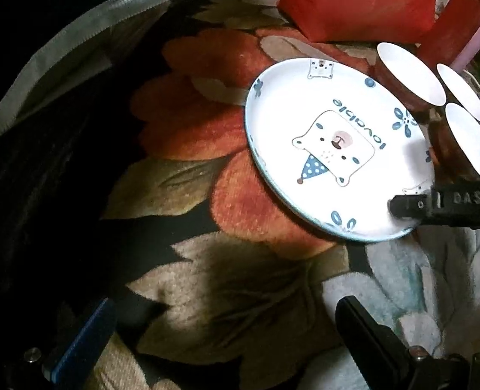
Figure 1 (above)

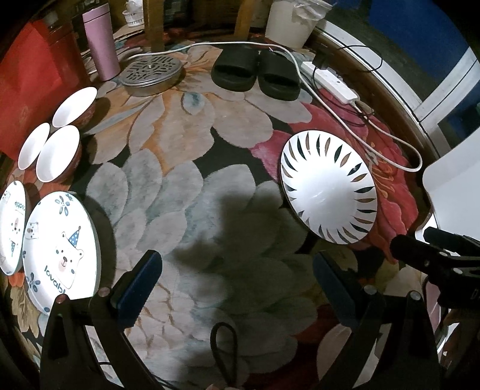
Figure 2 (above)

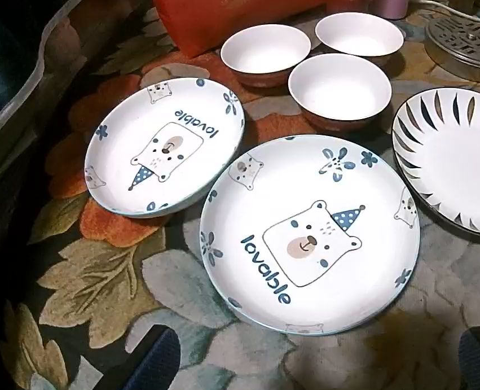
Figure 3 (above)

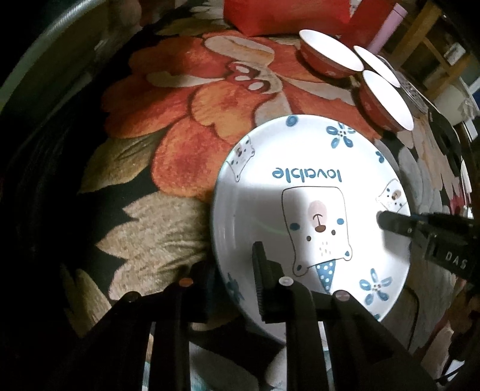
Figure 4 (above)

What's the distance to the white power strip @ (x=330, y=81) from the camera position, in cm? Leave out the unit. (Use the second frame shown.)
39.9

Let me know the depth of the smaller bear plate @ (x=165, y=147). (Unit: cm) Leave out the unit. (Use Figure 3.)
39.2

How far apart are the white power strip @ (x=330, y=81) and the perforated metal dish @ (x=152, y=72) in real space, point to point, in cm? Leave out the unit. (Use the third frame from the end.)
45.9

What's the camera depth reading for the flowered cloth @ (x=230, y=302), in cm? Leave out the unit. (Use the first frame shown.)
17.4

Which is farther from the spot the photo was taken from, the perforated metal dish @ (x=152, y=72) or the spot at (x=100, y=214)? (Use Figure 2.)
perforated metal dish @ (x=152, y=72)

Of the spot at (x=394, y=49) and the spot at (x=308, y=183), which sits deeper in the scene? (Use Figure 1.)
spot at (x=394, y=49)

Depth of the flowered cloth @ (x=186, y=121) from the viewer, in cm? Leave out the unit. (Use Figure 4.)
16.5

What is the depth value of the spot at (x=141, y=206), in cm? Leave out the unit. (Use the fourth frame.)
14.0

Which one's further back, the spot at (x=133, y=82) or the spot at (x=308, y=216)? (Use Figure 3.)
spot at (x=133, y=82)

